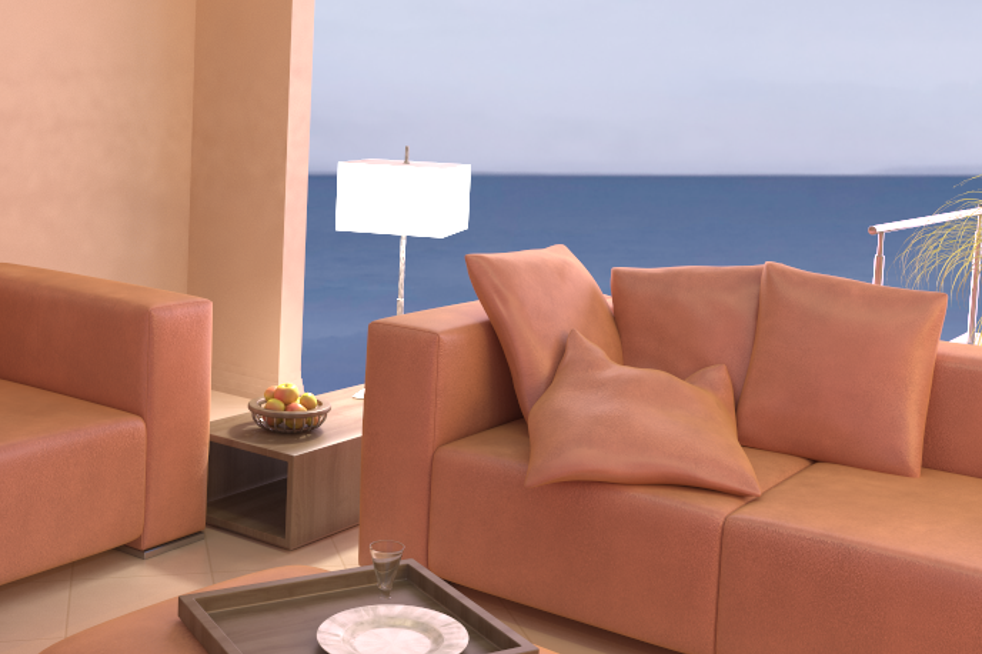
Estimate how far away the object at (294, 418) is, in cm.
360.1
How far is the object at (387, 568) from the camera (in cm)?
218.8
